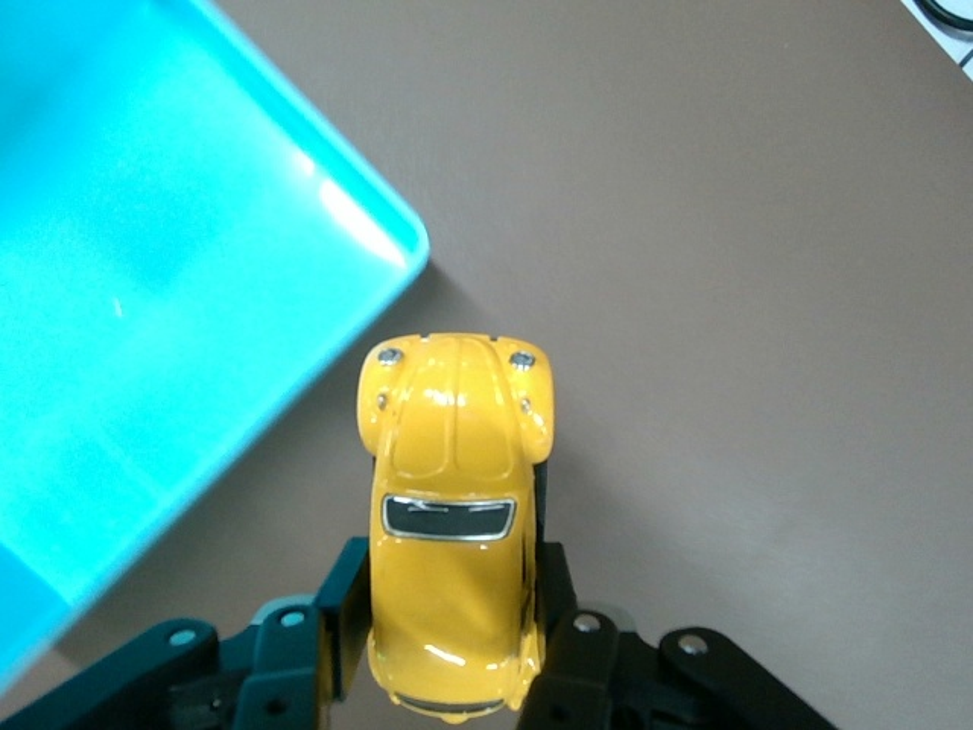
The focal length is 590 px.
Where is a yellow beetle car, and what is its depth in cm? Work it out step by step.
Pixel: (453, 406)
Edge pixels: (370, 527), (538, 527)
Size in pixels = 538 - 370 = 168 px
Real size: about 4.0 cm
Distance = focal length * real size / size in pixels = 590 * 4.0 / 168 = 14.0 cm
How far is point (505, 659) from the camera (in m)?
0.135
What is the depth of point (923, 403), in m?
0.378
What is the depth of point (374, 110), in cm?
34.6
